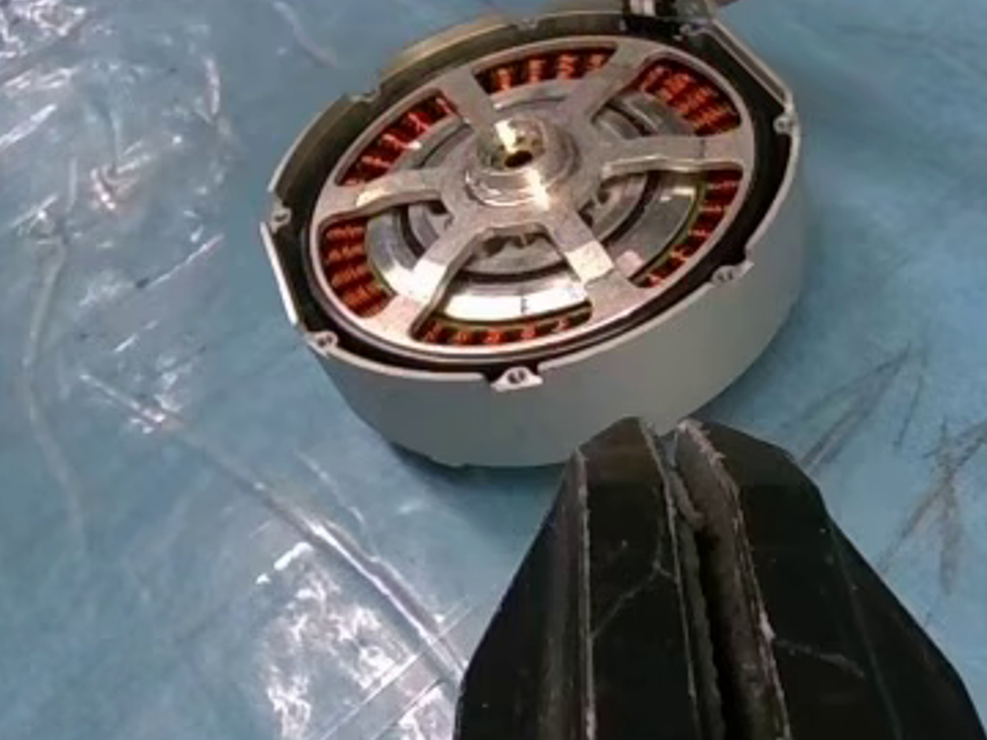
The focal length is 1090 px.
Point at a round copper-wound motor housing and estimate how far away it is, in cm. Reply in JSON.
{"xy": [535, 242], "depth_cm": 17.6}
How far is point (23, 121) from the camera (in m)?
0.302
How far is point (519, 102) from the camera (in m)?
0.200
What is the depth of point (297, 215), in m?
0.195
